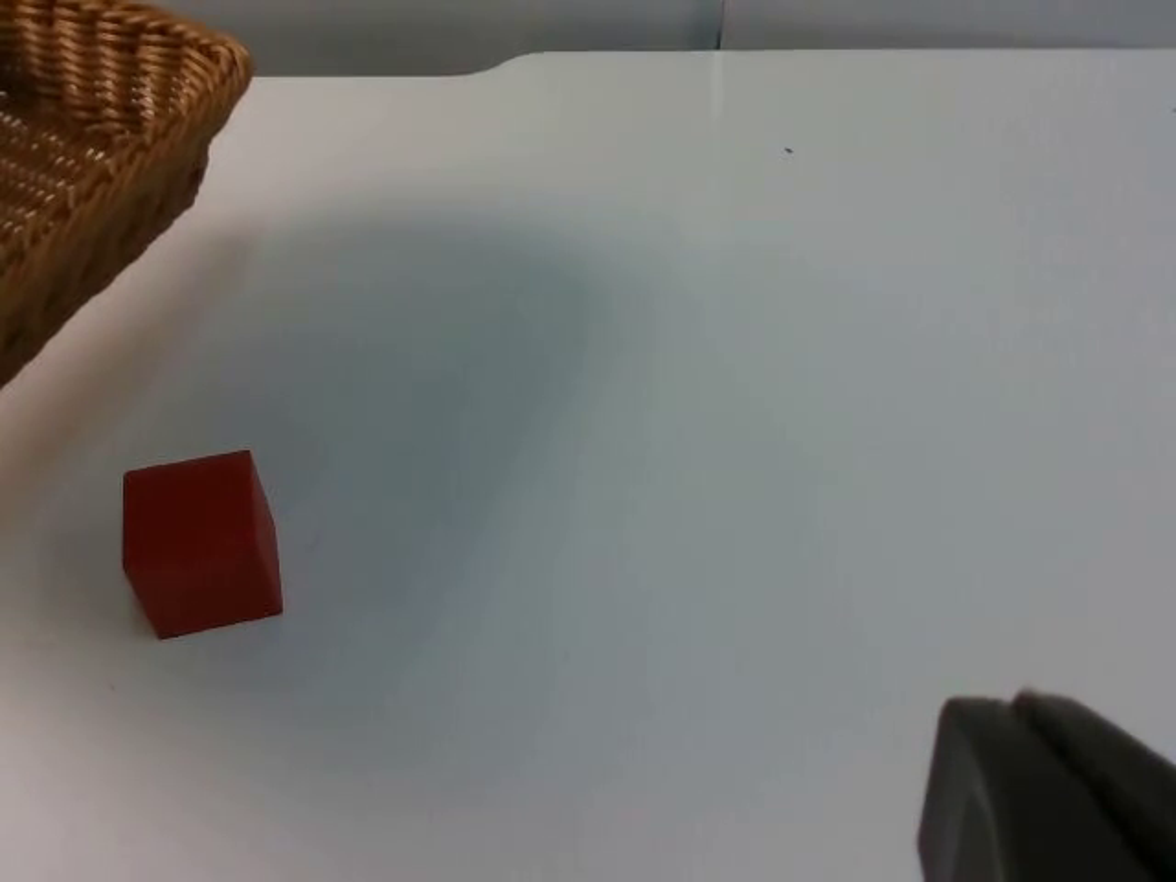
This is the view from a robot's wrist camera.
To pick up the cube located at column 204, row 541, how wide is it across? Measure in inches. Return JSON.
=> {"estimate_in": 2.3}
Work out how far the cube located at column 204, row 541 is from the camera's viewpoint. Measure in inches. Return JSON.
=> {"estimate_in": 16.5}
